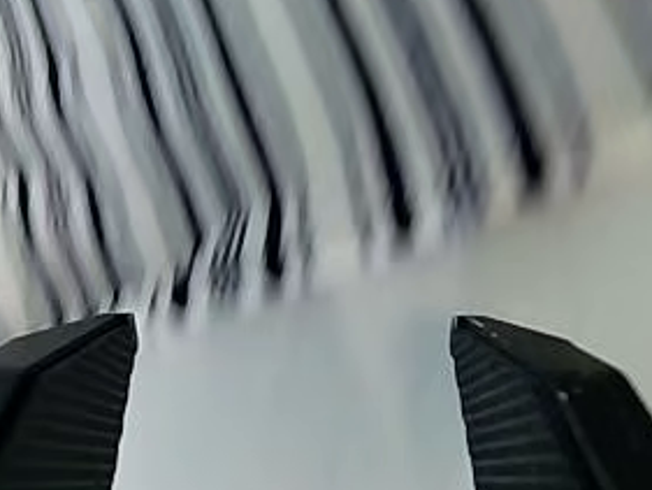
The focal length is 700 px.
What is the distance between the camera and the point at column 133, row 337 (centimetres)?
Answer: Approx. 9.9 centimetres.
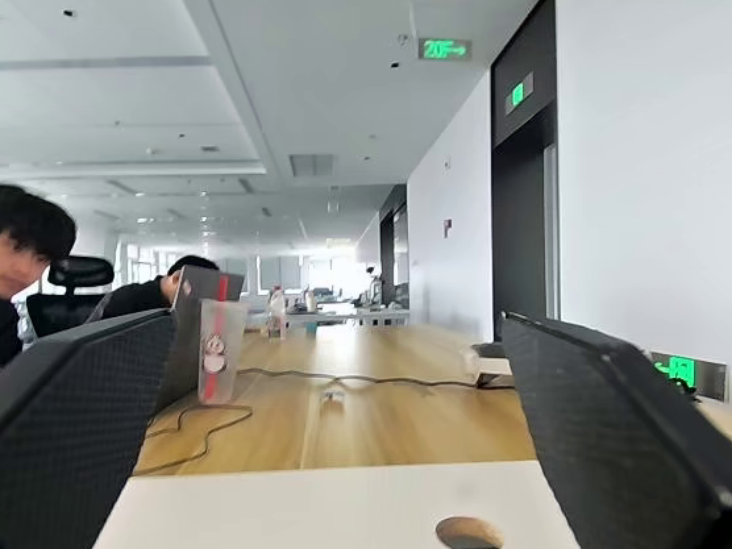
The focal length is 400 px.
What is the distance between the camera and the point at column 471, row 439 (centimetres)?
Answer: Approx. 50.9 centimetres.
